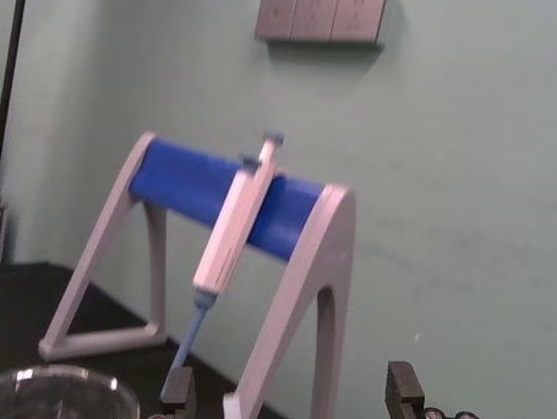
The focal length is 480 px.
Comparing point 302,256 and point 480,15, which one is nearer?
point 302,256

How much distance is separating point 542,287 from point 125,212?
1.770 ft

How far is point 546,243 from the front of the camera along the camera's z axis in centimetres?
63.5

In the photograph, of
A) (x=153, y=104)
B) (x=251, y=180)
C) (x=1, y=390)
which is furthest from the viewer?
(x=153, y=104)

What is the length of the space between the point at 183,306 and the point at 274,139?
2.372 feet

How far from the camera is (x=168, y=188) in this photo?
51.5 cm

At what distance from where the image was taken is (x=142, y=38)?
121.3cm

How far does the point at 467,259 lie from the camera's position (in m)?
0.697

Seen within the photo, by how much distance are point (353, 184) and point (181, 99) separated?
1.638 ft

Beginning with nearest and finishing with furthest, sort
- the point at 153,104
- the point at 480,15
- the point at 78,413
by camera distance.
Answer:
1. the point at 78,413
2. the point at 480,15
3. the point at 153,104

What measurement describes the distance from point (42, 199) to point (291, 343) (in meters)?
1.072

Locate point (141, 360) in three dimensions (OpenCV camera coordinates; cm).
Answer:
(-17.0, 18.8, 59.0)

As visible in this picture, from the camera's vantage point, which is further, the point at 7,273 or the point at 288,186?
the point at 7,273

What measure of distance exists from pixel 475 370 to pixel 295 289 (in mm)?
442

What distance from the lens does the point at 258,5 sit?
38.01 inches

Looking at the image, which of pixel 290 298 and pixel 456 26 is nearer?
pixel 290 298

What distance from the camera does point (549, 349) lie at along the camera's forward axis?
0.629 meters

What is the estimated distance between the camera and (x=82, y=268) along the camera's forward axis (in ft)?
1.802

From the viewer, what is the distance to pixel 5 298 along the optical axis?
2.196 feet

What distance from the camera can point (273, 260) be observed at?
90.3 cm

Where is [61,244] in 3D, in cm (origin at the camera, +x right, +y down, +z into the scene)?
(-66.0, 10.7, 144.4)

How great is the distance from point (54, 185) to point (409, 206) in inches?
45.80

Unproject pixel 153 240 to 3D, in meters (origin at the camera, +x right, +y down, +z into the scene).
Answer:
(-0.159, 0.040, 0.609)
